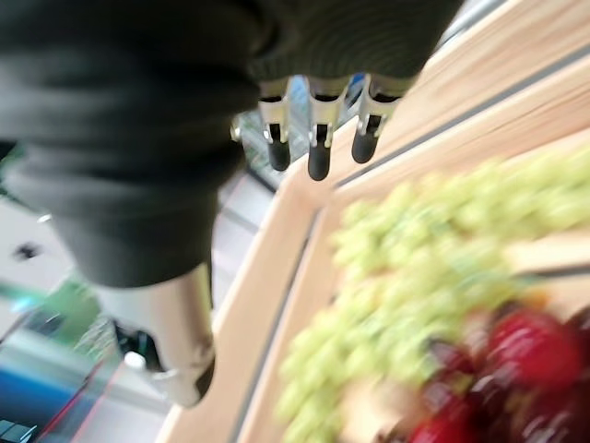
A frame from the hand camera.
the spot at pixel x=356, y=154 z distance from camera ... 17 cm
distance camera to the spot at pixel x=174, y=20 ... 5 cm
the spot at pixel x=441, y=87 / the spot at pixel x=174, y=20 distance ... 36 cm
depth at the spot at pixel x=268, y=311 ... 36 cm
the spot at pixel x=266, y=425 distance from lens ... 31 cm
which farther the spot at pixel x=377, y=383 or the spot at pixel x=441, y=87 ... the spot at pixel x=441, y=87
